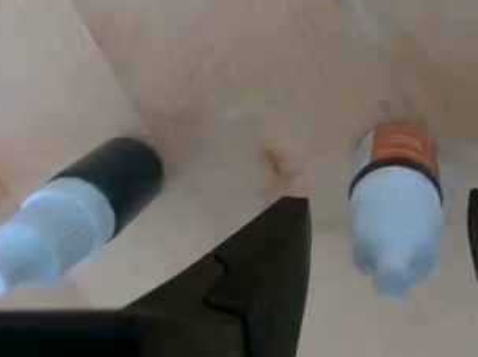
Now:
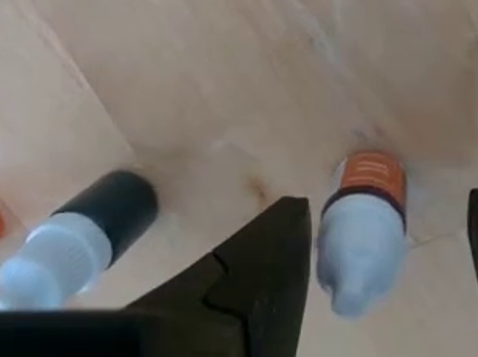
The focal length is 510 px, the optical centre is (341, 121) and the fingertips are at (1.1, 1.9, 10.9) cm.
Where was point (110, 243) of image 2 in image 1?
[113, 213]
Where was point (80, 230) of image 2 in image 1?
[81, 199]
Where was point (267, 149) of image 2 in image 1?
[285, 118]
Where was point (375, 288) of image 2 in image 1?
[420, 264]
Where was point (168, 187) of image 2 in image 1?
[177, 155]
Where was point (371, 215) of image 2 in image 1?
[407, 189]
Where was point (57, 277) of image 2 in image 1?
[56, 247]
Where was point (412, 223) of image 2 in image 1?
[446, 200]
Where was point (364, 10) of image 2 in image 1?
out of view
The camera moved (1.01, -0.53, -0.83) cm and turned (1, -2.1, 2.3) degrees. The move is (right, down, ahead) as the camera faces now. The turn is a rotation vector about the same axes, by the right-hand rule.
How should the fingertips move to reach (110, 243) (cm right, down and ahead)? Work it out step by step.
Same point in image 1: (113, 213)
Lens distortion: small
Corrected for the turn = (113, 213) rotated by (-1, 2.1, -2.3) degrees = (138, 229)
Shift in x = 138 − 110 = 28 px
Pixels from centre = 138 − 341 = -203 px
Depth = (focal length × move right − pixels from centre × move ahead) / shift = (510 × 1.01 − (-203) × (-0.83)) / 28 = (515.1 − 168.49) / 28 = 346.61 / 28 = 12.4 cm
Right of the camera = (x − centre x) × depth / focal length = (110 − 341) × 12.4 / 510 = -5.6 cm
Down from the camera = (y − centre y) × depth / focal length = (243 − 121) × 12.4 / 510 = 3.0 cm
Offset = (right, down, depth) − fingertips = (-5.6, 3.0, 12.4) − (1.1, 1.9, 10.9) = (-6.7, 1.1, 1.5) cm
Between the fingers? no
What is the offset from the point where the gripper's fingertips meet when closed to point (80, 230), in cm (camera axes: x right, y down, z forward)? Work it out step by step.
Same point in image 1: (81, 199)
Lens distortion: small
Corrected for the turn = (81, 199) rotated by (-1, 2.1, -2.3) degrees = (107, 217)
Shift in x = 107 − 80 = 27 px
Pixels from centre = 107 − 341 = -234 px
Depth = (focal length × move right − pixels from centre × move ahead) / shift = (510 × 1.01 − (-234) × (-0.83)) / 27 = (515.1 − 194.22) / 27 = 320.88 / 27 = 11.9 cm
Right of the camera = (x − centre x) × depth / focal length = (80 − 341) × 11.9 / 510 = -6.1 cm
Down from the camera = (y − centre y) × depth / focal length = (230 − 121) × 11.9 / 510 = 2.5 cm
Offset = (right, down, depth) − fingertips = (-6.1, 2.5, 11.9) − (1.1, 1.9, 10.9) = (-7.2, 0.6, 1.0) cm
Between the fingers? no
